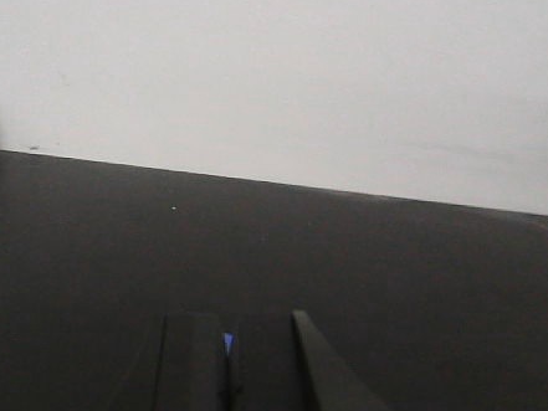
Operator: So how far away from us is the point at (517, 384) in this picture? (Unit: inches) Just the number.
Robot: 18.9
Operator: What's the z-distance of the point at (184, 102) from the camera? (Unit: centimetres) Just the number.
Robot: 79.8
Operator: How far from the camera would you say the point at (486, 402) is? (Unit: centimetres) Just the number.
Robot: 45.5
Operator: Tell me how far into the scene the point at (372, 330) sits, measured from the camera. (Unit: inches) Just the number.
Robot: 20.6
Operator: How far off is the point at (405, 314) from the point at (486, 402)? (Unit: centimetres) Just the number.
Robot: 11.5
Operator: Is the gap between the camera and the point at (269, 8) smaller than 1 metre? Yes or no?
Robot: Yes
